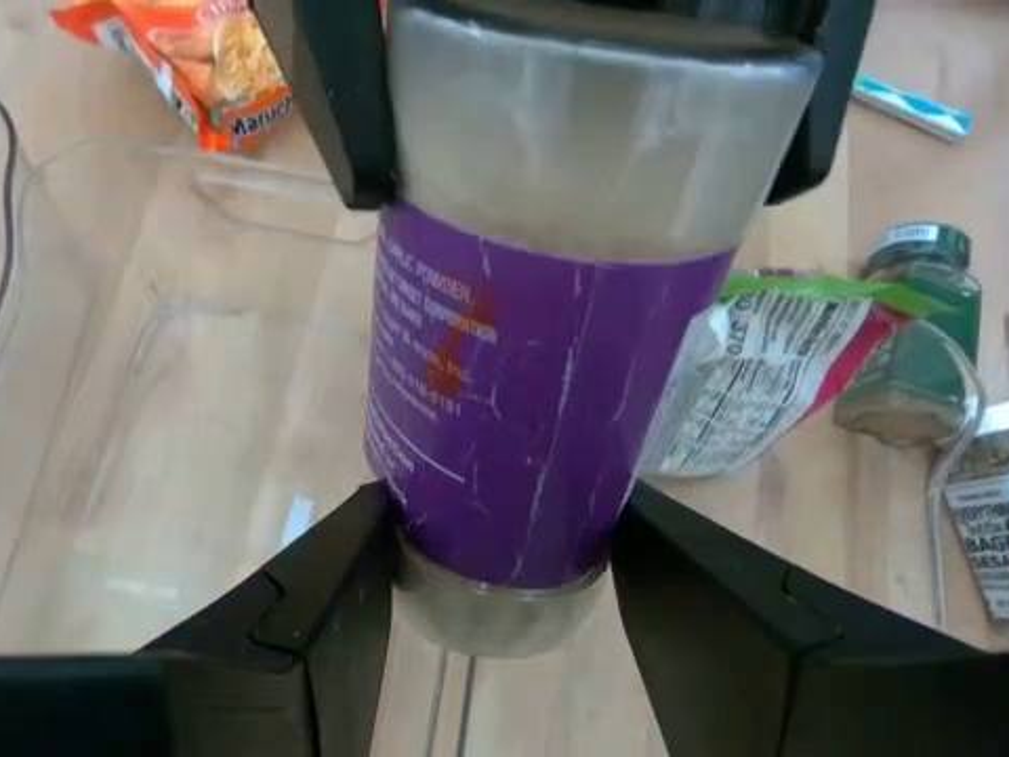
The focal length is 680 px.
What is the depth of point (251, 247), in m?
0.34
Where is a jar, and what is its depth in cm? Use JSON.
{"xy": [904, 398], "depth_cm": 31.3}
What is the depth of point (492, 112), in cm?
6.1
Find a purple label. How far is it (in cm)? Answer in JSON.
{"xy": [526, 339], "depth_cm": 7.1}
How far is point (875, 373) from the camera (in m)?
0.33
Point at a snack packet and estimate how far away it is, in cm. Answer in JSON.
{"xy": [196, 41], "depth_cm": 32.2}
